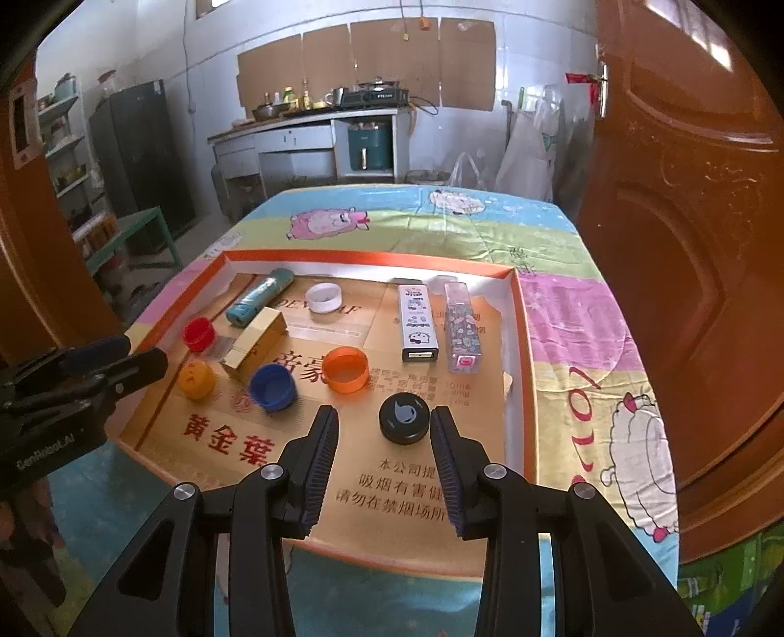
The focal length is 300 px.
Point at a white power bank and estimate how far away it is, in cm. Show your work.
Location: (418, 322)
Edge pixels: (401, 324), (433, 322)
Size in pixels = √((433 − 401)² + (324 − 322)²) = 32 px
Physical size ≈ 2.4 cm
Depth = focal length × physical size / size in pixels = 300 × 2.4 / 32 = 22.5 cm
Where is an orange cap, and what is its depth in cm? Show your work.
Location: (346, 368)
Edge pixels: (341, 346), (350, 393)
Size in pixels = √((350 − 341)² + (393 − 346)²) = 48 px
Physical size ≈ 3.2 cm
Depth = focal length × physical size / size in pixels = 300 × 3.2 / 48 = 20.0 cm
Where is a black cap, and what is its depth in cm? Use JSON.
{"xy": [404, 418], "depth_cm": 16.6}
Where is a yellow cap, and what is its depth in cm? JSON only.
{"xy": [196, 378], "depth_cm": 19.0}
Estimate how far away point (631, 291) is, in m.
0.507
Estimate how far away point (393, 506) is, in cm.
14.4
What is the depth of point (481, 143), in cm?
153.2
